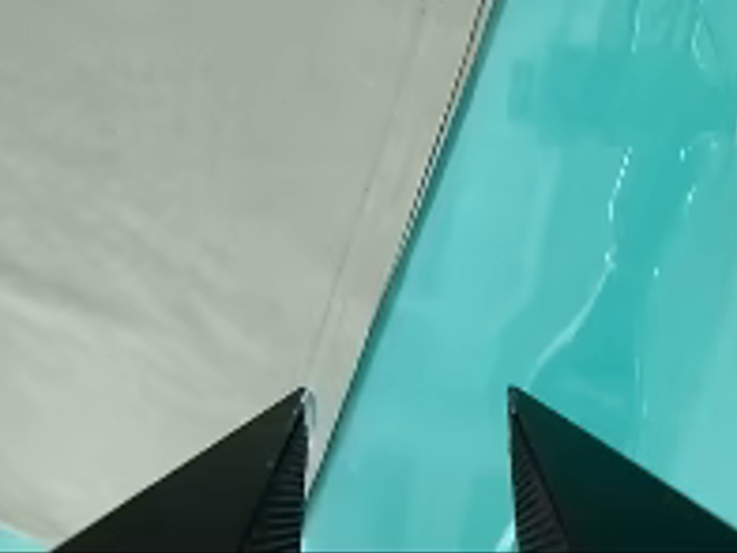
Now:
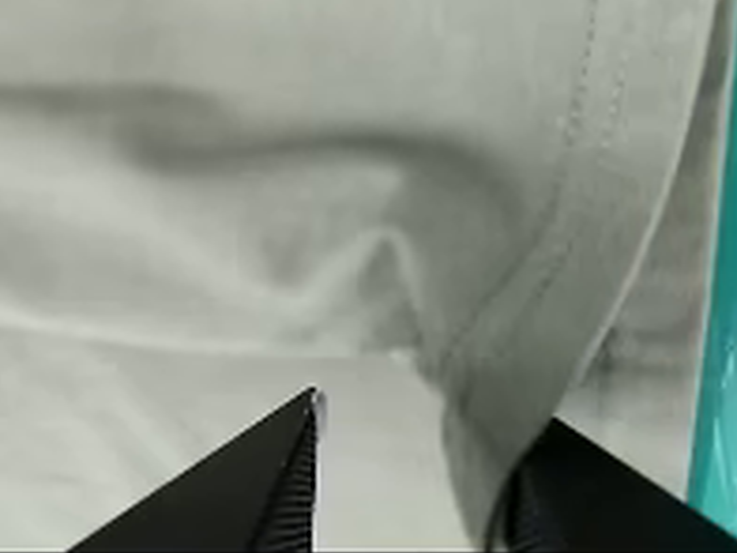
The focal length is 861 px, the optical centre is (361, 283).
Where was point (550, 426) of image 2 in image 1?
on the gripper
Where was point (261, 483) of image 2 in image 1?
on the gripper
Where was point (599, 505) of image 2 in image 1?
on the gripper
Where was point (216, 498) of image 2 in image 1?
on the gripper
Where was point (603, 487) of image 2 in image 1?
on the gripper
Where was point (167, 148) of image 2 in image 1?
out of view
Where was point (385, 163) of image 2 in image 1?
out of view
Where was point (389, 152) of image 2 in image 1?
out of view
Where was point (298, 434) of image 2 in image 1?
on the gripper
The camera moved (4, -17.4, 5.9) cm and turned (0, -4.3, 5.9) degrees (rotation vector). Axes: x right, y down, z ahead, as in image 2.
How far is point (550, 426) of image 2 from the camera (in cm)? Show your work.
Match in image 1: it moves with the camera, so can't triangulate
Estimated depth ≈ 14.9 cm
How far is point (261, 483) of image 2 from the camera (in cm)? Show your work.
Match in image 1: it moves with the camera, so can't triangulate
Estimated depth ≈ 12.3 cm
